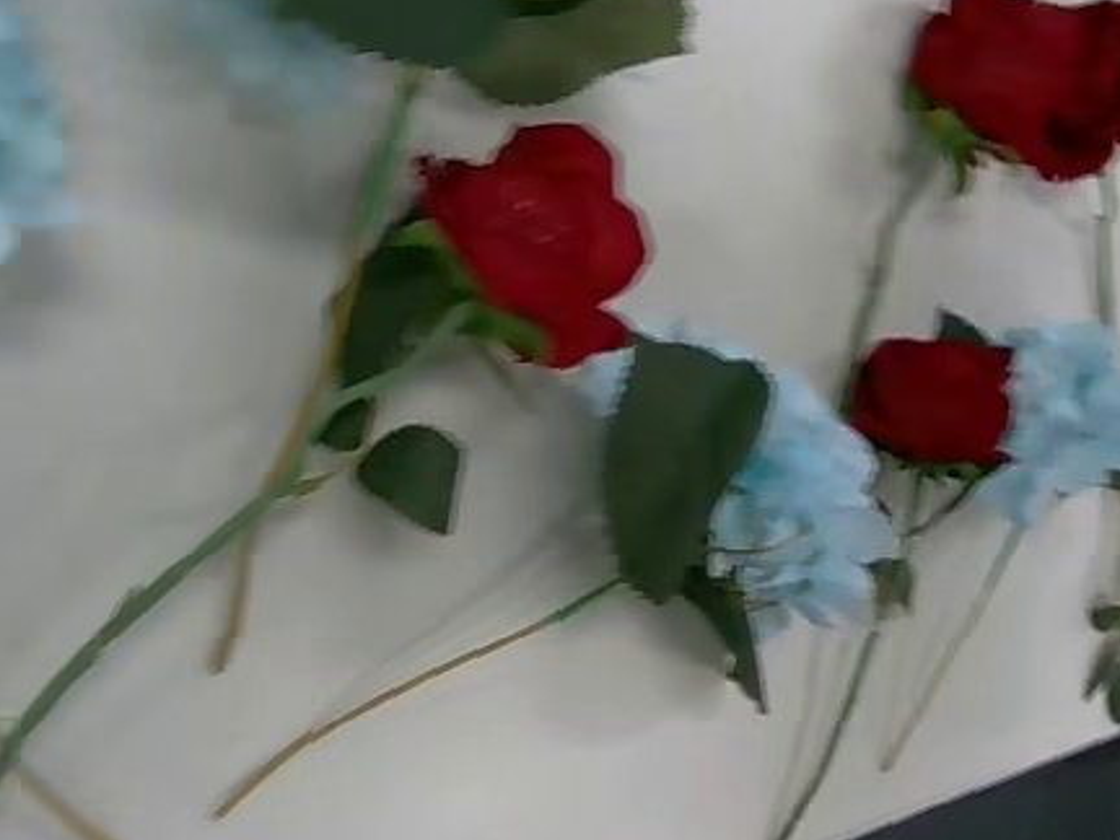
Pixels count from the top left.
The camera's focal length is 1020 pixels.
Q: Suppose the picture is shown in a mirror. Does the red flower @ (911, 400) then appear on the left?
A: Yes
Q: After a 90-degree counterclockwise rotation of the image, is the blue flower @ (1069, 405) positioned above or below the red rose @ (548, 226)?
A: Above
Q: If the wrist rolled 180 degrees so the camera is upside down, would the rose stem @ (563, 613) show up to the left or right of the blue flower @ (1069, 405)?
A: Right
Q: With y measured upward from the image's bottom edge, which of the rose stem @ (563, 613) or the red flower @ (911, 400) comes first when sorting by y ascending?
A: The rose stem
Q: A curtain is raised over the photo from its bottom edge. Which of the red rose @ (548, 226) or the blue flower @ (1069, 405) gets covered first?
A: The blue flower
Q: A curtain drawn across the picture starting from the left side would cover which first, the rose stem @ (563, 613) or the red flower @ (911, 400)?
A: The rose stem
